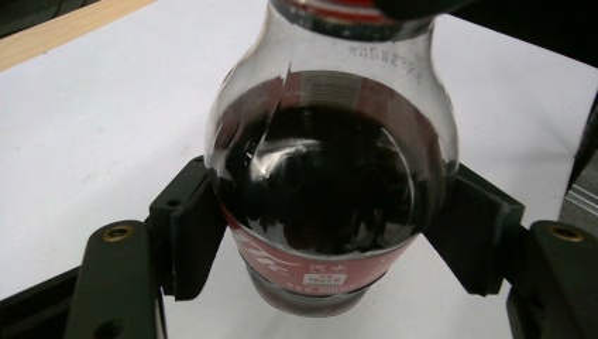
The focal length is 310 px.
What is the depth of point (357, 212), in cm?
6.9
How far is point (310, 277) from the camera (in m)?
0.081
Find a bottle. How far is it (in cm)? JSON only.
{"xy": [330, 141], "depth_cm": 6.6}
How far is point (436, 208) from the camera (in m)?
0.079
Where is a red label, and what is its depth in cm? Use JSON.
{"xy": [308, 276], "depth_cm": 8.1}
